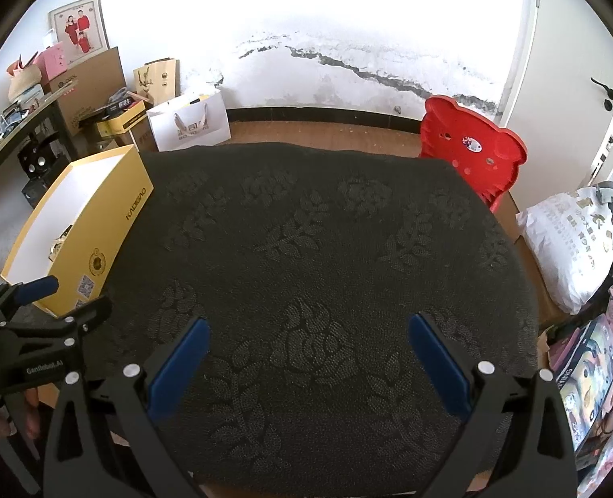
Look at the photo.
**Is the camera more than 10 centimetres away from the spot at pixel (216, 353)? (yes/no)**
Yes

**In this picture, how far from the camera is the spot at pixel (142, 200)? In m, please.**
0.379 metres

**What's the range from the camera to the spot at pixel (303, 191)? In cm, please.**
39.8 centimetres

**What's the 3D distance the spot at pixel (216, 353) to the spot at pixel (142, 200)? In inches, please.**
12.6 inches

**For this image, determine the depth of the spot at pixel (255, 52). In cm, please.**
113.3 centimetres

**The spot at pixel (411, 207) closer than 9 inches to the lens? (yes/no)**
No

